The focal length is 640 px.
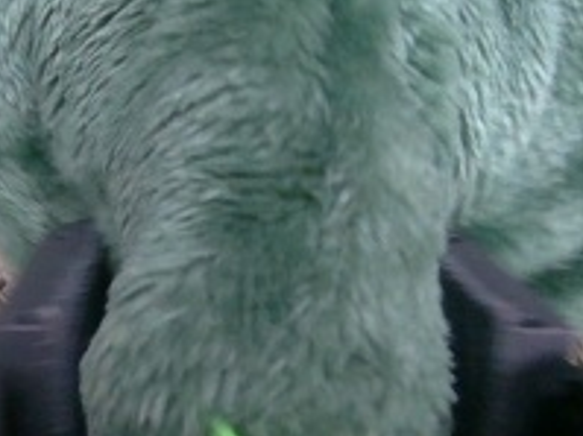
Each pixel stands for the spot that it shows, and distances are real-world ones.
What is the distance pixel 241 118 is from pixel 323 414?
0.036 metres

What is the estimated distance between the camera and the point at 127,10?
8.4cm

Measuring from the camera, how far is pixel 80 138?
8.6cm

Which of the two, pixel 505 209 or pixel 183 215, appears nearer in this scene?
pixel 183 215

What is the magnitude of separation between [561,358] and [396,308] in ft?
0.061

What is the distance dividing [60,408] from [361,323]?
0.120ft

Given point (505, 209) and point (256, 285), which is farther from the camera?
point (505, 209)

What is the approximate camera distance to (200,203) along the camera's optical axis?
0.077 metres

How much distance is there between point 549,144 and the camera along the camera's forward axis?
9.8 cm

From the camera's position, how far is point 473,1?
0.091 metres

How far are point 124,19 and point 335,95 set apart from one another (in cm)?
3.0

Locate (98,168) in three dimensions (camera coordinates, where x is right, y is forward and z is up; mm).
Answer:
(-27, 86, 7)

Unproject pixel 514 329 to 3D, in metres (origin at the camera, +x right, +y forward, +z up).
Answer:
(0.025, 0.076, -0.013)

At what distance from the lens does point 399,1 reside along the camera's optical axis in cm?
8.5

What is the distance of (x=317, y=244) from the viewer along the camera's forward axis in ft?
0.253

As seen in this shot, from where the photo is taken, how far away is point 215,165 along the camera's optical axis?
0.256ft

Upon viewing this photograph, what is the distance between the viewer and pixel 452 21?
8.8cm

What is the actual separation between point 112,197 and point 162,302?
1.9 cm

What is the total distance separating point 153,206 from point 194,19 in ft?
0.082

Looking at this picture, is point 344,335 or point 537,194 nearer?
point 344,335

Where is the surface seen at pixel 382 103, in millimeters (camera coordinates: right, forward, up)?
(11, 82, 14)
